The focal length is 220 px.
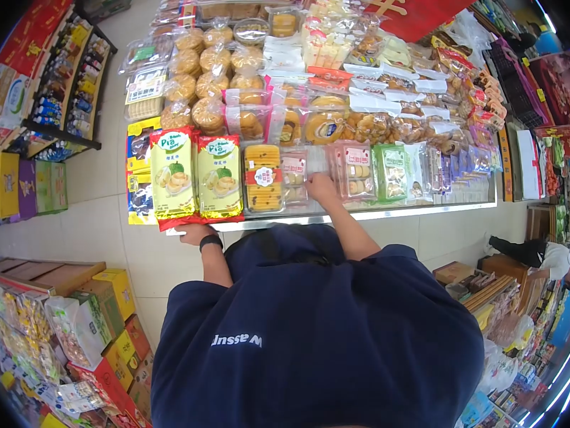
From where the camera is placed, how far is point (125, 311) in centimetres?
114.2

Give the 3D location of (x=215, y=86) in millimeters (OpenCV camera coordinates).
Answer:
(-194, -359, 516)

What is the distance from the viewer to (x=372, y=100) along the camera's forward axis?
1.801 feet

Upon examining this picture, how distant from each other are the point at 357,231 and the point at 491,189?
1.084m

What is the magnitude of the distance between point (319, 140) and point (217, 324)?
0.599m

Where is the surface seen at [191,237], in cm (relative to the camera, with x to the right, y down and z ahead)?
(-27.2, 6.7, 59.0)

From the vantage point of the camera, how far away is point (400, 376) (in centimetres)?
14.6

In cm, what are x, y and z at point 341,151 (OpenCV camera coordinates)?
(16.7, -18.6, 61.2)

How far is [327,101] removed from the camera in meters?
0.569

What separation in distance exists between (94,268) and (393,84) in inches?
80.42

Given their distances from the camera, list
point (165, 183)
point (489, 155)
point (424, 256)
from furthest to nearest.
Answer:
1. point (424, 256)
2. point (489, 155)
3. point (165, 183)

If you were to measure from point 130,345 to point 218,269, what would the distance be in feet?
4.424

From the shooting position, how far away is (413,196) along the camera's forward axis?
61.9cm

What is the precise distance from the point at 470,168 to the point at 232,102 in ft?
2.943

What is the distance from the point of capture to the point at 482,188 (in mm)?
837

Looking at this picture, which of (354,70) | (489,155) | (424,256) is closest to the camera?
(354,70)

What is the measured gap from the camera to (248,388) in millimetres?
161

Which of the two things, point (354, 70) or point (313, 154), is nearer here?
point (354, 70)

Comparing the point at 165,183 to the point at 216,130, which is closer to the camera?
the point at 165,183

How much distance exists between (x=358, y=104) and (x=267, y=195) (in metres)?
0.368

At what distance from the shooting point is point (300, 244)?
18.34 inches

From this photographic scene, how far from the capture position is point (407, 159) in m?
0.605

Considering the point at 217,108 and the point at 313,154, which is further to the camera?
the point at 313,154
